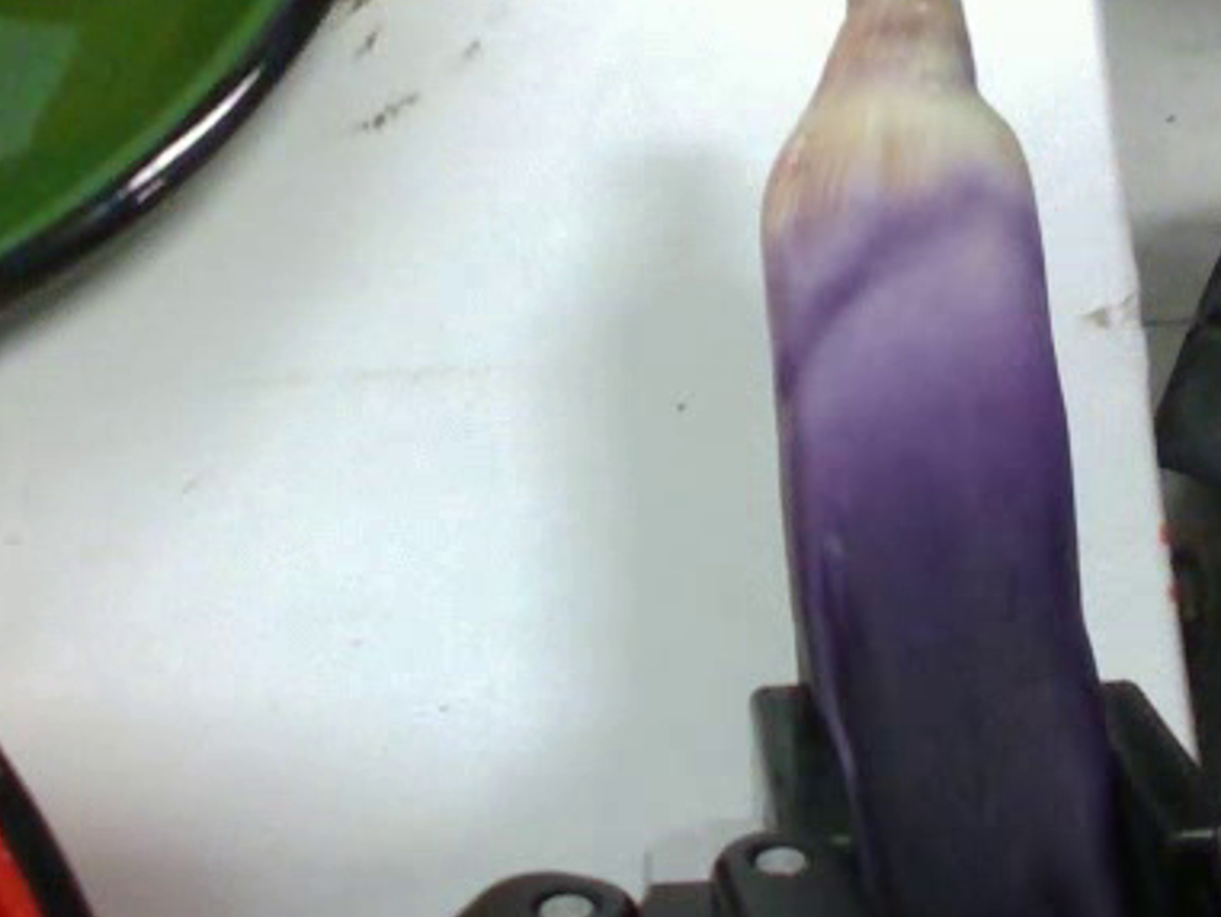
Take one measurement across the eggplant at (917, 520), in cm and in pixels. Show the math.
Real size ~ 2.7 cm
Edges: (786, 540), (1071, 497)
Size in pixels = sqrt((1071 - 786)**2 + (540 - 497)**2) = 288 px
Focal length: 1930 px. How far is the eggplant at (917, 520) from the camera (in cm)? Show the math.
Distance from the camera = focal length * real size / size in pixels = 1930 * 2.7 / 288 = 18.1 cm
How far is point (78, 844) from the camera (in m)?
0.254
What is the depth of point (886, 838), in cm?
17.3
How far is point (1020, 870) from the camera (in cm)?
16.9
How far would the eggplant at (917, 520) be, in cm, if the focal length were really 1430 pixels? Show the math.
Distance from the camera = focal length * real size / size in pixels = 1430 * 2.7 / 288 = 13.4 cm
